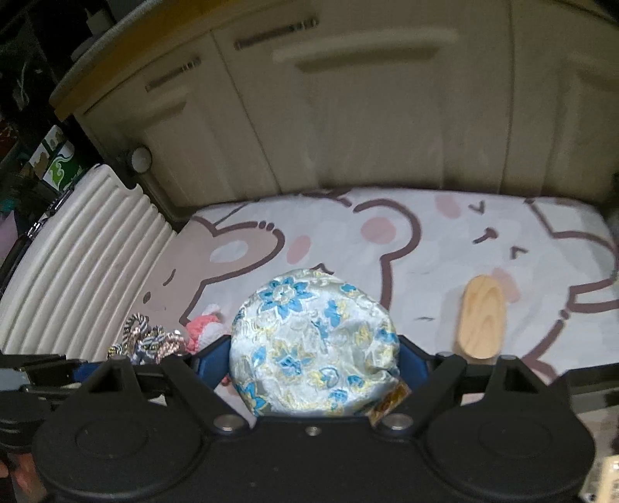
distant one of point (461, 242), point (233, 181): point (233, 181)
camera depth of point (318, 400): 10.5 centimetres
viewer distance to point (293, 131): 36.8 centimetres
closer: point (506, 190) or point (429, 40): point (429, 40)
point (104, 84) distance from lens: 29.8 centimetres
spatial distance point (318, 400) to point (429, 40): 34.0 centimetres
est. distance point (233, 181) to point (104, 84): 30.1 centimetres
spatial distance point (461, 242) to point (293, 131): 26.5 centimetres
